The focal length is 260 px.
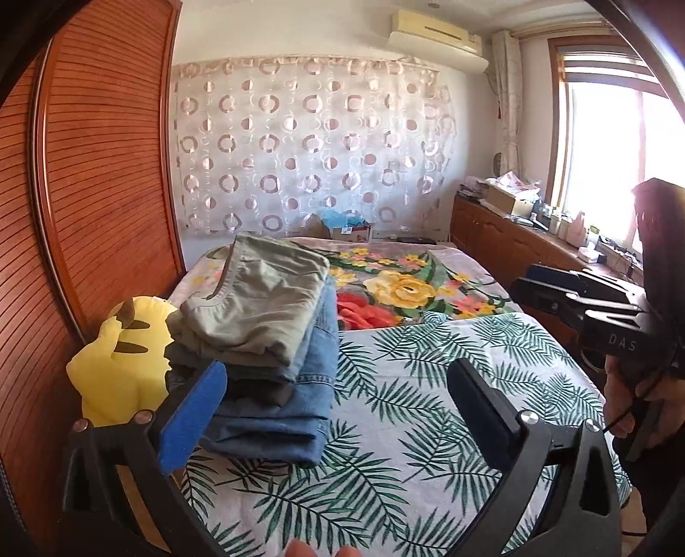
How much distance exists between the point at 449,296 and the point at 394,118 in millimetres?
1420

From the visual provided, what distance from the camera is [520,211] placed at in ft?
4.663

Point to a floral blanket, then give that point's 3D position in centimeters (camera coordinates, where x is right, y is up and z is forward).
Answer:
(407,287), at (29.7, 0.5, 107.7)

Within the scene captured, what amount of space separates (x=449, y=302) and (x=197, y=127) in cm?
192.7

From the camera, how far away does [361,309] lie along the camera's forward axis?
934 millimetres

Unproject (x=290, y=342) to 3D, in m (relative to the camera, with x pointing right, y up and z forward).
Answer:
(-0.037, -0.044, 0.212)

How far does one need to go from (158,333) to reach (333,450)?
438mm

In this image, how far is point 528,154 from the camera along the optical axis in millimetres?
1440

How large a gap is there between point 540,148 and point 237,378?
7.348 ft

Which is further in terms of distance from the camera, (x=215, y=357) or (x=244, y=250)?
(x=244, y=250)

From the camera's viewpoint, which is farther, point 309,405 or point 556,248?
point 556,248

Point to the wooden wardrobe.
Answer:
[94, 172]

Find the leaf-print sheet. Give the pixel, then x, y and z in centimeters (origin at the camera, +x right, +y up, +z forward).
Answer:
[407,429], at (8.4, -16.4, 27.2)

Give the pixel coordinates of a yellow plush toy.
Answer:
(124, 356)

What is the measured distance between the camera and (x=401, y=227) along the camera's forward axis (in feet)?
6.632

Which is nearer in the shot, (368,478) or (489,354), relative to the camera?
(368,478)

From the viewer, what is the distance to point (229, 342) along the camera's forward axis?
0.211 m

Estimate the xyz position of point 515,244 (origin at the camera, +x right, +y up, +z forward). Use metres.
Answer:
(1.152, 0.289, 1.405)

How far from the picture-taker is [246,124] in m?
1.515

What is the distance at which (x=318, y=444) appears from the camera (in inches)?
8.47

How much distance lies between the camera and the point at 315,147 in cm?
168.7

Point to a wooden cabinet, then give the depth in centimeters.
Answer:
[505, 236], 148.2 centimeters
